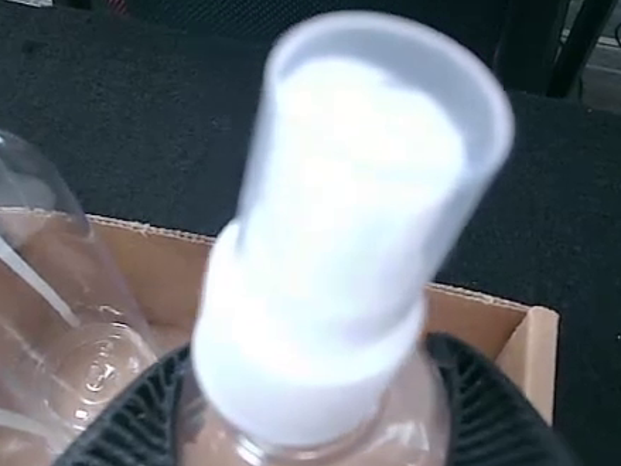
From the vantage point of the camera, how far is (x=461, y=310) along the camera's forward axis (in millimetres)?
155

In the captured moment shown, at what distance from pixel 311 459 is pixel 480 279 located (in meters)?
0.11

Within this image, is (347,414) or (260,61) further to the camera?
(260,61)

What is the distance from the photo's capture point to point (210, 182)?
0.695 feet

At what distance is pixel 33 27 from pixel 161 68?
5.9 cm

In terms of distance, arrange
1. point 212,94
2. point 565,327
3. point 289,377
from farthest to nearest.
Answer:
point 212,94 > point 565,327 > point 289,377

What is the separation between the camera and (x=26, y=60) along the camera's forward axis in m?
0.25

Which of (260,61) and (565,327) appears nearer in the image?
(565,327)

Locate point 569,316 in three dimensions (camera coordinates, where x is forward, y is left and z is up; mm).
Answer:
(180, -73, -24)

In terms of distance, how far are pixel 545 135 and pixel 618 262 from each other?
0.163 feet

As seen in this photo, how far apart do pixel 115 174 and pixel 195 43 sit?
0.06m

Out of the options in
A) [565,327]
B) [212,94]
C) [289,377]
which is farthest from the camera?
[212,94]

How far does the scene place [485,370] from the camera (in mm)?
111

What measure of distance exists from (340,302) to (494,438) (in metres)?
0.04

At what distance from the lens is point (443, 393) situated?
0.11 m

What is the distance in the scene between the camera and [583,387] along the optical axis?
17.0 centimetres

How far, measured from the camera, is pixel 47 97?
23.7cm

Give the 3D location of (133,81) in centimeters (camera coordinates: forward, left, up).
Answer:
(23.8, 6.4, 5.5)

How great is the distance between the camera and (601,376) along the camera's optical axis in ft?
0.56

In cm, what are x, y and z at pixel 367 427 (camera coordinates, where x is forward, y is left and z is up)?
(9.8, -0.9, -3.0)

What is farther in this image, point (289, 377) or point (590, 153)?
point (590, 153)

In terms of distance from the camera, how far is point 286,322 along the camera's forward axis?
8.4cm

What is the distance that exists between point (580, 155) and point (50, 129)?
0.18 metres
